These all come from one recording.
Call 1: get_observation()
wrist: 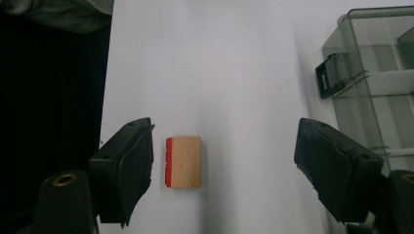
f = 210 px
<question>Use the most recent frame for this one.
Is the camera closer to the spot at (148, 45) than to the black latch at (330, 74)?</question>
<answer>No</answer>
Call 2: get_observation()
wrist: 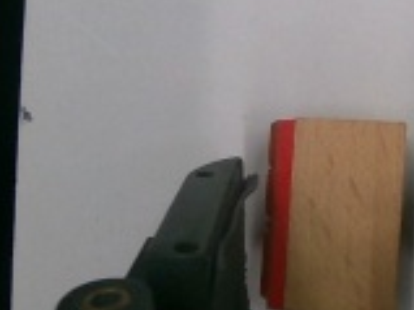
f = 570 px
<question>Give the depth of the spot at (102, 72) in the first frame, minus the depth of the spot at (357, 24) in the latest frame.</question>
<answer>14.5 cm</answer>
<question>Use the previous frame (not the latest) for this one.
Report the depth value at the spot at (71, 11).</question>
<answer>25.0 cm</answer>
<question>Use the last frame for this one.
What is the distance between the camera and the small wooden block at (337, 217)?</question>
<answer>10.0 cm</answer>
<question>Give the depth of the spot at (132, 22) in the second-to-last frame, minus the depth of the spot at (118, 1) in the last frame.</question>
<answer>7.0 cm</answer>
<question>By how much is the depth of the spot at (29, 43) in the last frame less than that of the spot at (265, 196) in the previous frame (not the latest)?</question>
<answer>2.2 cm</answer>
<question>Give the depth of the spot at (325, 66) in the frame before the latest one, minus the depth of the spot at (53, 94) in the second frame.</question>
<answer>2.9 cm</answer>
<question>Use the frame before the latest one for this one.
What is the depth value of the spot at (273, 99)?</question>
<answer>17.4 cm</answer>
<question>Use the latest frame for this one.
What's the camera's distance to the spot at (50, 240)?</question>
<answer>13.0 cm</answer>
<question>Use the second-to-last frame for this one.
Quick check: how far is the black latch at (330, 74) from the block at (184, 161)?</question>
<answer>12.2 cm</answer>
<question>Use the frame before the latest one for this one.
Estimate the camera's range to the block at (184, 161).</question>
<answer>14.8 cm</answer>
